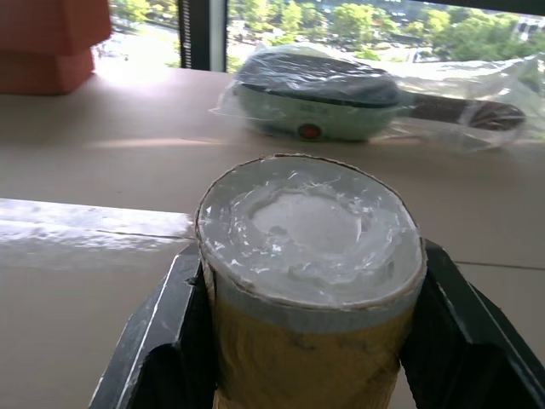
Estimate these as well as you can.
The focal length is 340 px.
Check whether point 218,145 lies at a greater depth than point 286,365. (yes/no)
yes
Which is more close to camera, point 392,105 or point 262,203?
point 262,203
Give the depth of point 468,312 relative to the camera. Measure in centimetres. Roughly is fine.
6 cm
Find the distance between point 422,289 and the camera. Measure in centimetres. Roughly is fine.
7 cm
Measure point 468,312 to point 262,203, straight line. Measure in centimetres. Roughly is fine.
5 cm
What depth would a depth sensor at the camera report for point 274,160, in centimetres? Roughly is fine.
9 cm
